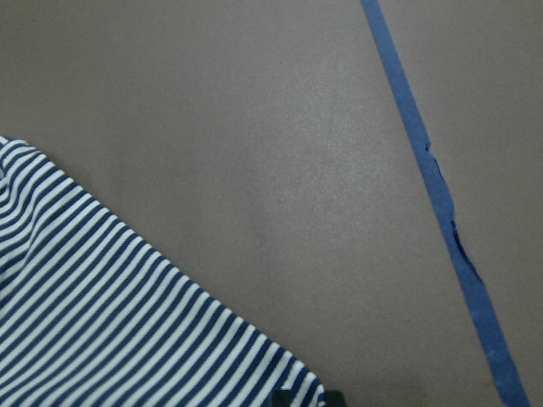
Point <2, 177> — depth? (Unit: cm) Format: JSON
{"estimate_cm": 20.6}

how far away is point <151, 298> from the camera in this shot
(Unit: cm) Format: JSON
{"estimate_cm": 17.9}

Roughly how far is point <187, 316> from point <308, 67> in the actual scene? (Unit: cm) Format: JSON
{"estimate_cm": 15.2}

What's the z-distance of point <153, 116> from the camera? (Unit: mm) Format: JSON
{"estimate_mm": 223}

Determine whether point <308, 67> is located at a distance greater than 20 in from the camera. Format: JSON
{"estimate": false}

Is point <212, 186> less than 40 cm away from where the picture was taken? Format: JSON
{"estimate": true}

